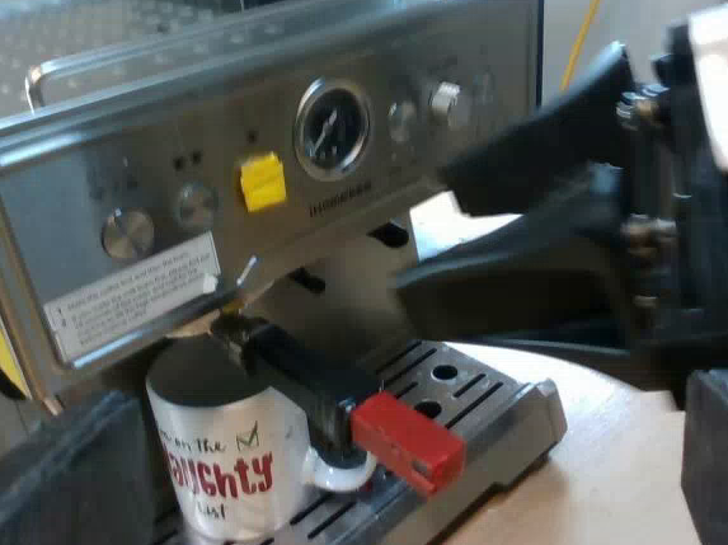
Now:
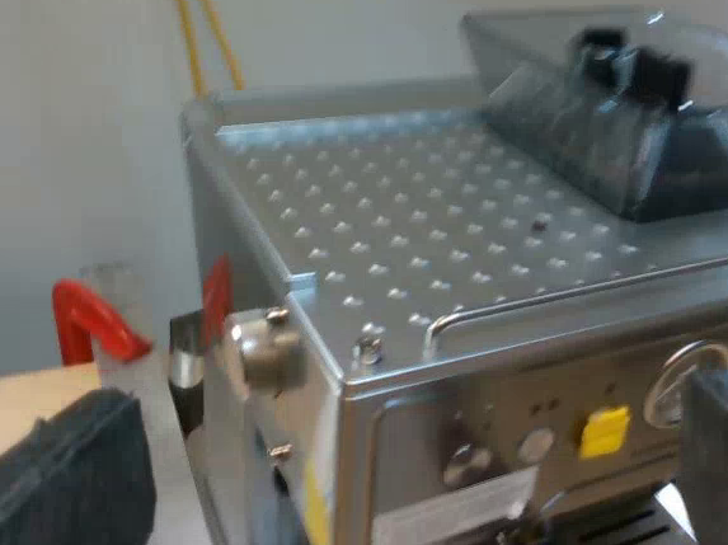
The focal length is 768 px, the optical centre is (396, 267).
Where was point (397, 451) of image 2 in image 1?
[35, 220]
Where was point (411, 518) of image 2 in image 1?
[90, 302]
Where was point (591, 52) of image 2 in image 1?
out of view
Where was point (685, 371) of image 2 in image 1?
[327, 120]
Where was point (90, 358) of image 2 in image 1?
out of view
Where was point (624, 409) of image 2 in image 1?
[273, 156]
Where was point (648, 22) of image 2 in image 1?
out of view
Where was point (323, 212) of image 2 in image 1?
out of view
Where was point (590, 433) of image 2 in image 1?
[247, 184]
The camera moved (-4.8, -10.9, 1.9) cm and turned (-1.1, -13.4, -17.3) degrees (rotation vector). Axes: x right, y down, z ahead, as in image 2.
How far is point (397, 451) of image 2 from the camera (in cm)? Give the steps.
Match in image 1: (35, 220)
Lens distortion: small
Without the rotation = (35, 220) rotated by (1.1, 13.4, 17.3) degrees = (262, 137)
Disparity in y = 137 − 451 = -314 px
Pixels from centre = 137 − 267 = -130 px
Depth = (focal length × move down − pixels from centre × move ahead) / disparity = (768 × (-10.9) − (-130) × 1.9) / (-314) = (-8371.2 − (-247)) / (-314) = -8124.2 / (-314) = 25.9 cm
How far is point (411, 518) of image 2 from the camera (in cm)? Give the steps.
Match in image 1: (90, 302)
Lens distortion: small
Without the rotation = (90, 302) rotated by (1.1, 13.4, 17.3) degrees = (286, 225)
Disparity in y = 225 − 518 = -293 px
Pixels from centre = 225 − 267 = -42 px
Depth = (focal length × move down − pixels from centre × move ahead) / disparity = (768 × (-10.9) − (-42) × 1.9) / (-293) = (-8371.2 − (-79.8)) / (-293) = -8291.4 / (-293) = 28.3 cm
